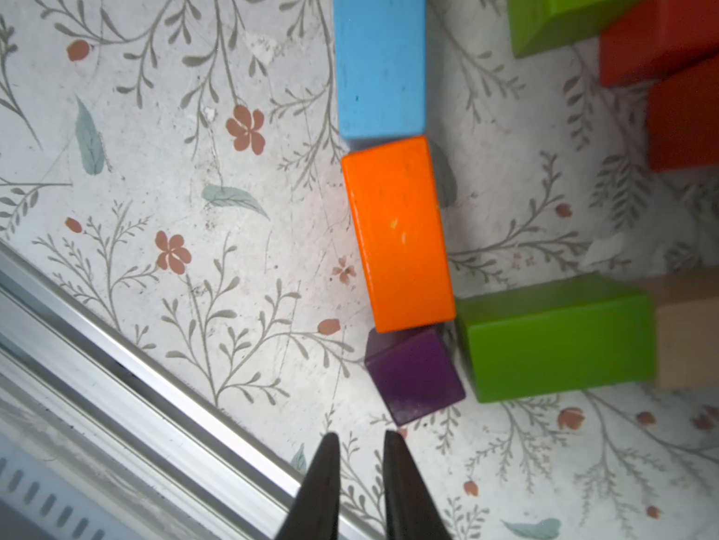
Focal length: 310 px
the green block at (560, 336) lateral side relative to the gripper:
Right.
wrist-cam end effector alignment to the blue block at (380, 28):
Right: 0.2 inches / up: 4.2 inches.
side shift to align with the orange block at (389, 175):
Right: 0.3 inches.
